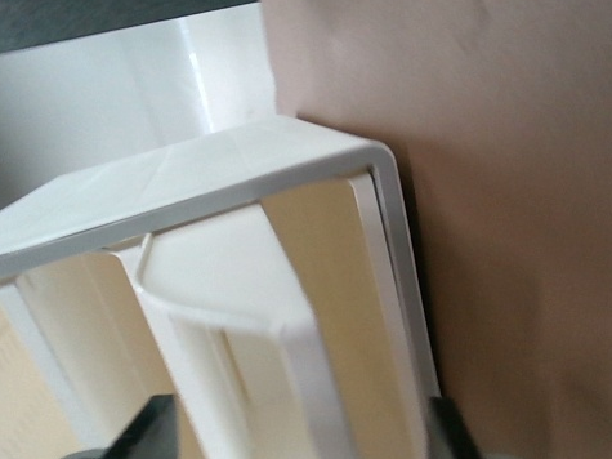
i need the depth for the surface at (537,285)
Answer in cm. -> Close to 18.4 centimetres.
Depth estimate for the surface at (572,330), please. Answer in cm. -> Roughly 16.9 centimetres from the viewpoint.
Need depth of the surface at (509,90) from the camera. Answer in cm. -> The camera is 17.0 centimetres from the surface at (509,90).
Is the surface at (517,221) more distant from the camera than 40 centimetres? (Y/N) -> N
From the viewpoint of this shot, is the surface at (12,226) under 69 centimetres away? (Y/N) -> Y
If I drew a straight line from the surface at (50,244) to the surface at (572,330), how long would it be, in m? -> Best guess: 0.246 metres.
